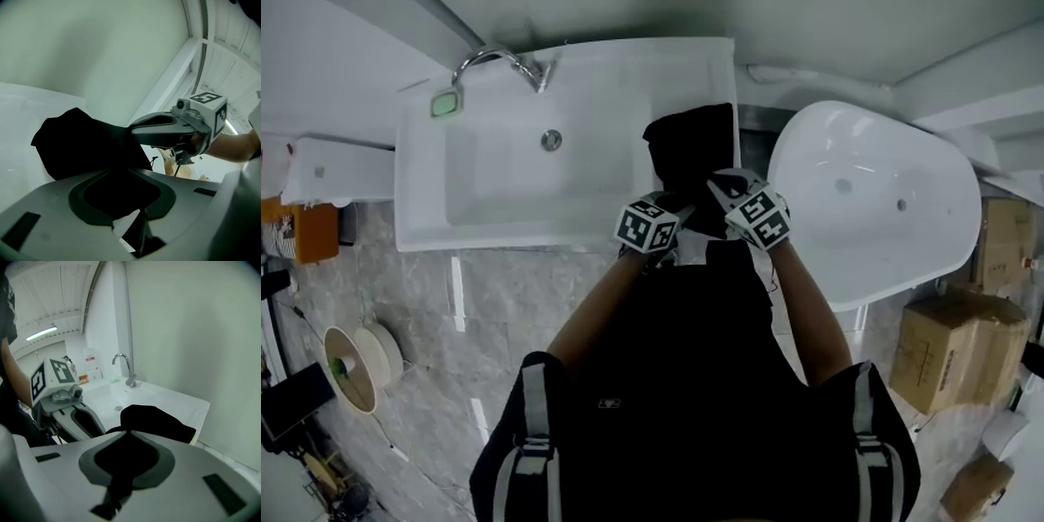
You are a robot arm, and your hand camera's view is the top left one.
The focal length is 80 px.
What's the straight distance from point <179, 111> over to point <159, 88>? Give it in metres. 0.986m.
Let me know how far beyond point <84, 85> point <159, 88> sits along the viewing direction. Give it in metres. 0.531m.
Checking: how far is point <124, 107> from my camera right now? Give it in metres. 0.880m.
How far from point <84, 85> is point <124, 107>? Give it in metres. 0.526m.
